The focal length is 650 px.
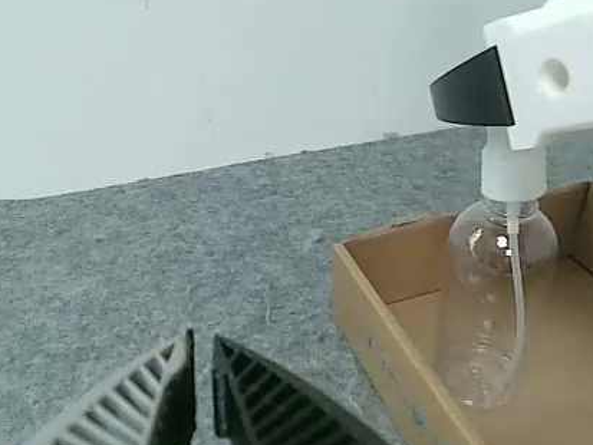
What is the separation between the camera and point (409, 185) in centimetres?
39.3

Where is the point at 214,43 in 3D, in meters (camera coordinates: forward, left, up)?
(0.409, 0.051, 0.112)

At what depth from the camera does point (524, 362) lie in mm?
282

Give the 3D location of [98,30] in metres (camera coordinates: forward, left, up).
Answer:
(0.390, 0.120, 0.116)

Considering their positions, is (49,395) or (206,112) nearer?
(49,395)

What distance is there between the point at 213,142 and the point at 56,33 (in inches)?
4.64

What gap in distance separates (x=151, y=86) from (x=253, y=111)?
0.224 ft

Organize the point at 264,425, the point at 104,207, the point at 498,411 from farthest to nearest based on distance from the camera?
the point at 104,207
the point at 498,411
the point at 264,425

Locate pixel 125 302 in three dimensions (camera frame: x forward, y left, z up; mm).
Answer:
(312, 83, -39)

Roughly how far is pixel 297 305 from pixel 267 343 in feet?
0.089

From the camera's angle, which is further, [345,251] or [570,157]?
[570,157]

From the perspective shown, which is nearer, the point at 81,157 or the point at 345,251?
the point at 345,251

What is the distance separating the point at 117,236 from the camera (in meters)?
0.346

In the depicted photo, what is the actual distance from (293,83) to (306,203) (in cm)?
9.7

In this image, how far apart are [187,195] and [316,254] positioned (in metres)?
0.086

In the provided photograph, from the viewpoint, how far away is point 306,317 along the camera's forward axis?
0.311 meters

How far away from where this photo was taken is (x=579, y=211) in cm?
32.7

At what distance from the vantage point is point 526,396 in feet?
0.883

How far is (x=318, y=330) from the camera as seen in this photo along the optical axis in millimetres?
305

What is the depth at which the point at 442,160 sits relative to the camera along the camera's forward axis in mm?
414

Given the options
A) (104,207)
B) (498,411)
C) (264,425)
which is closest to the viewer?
(264,425)

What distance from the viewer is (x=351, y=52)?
432mm

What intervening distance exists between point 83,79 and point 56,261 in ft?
0.414
